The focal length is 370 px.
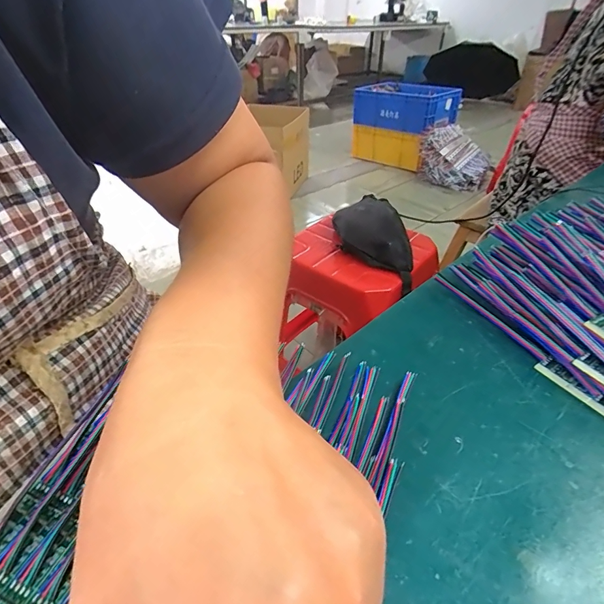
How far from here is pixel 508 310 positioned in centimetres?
26.2

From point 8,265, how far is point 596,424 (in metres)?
0.30

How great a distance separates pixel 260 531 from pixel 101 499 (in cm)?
4.3

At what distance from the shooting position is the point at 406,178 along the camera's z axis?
8.123 ft

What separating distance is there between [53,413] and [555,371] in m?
0.29

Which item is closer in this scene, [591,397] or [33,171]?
[33,171]

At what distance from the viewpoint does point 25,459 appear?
18.5cm

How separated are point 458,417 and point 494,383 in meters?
0.04

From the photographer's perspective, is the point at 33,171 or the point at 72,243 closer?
the point at 33,171

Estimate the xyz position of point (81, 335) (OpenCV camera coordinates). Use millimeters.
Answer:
(-130, 20, 220)

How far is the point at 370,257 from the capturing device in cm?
74.8

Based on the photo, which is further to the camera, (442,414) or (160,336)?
(442,414)

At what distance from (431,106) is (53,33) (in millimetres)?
2566

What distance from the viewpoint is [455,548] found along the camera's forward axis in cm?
16.0

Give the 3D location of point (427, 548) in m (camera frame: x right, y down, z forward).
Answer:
(0.054, 0.106, 0.161)

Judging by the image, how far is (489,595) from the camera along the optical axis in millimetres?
148

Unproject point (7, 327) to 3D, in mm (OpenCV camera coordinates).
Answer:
(-123, 11, 156)

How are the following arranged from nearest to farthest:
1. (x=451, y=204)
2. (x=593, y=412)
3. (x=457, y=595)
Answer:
(x=457, y=595) < (x=593, y=412) < (x=451, y=204)

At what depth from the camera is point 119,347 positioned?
25.2 cm

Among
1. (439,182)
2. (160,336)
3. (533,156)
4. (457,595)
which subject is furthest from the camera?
(439,182)

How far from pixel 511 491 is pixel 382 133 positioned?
2.75m

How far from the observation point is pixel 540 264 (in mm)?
260

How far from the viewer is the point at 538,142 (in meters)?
0.85
